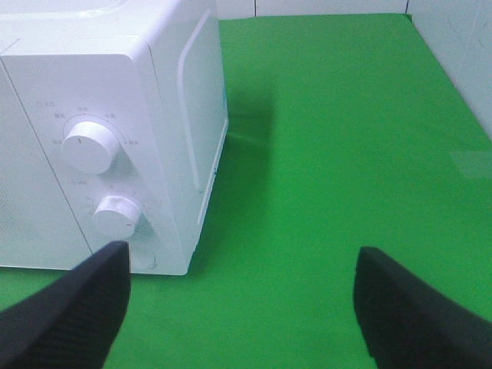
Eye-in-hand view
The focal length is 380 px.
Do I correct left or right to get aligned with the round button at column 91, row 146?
From what I can see, left.
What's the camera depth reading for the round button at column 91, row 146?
It's roughly 0.27 metres from the lens.
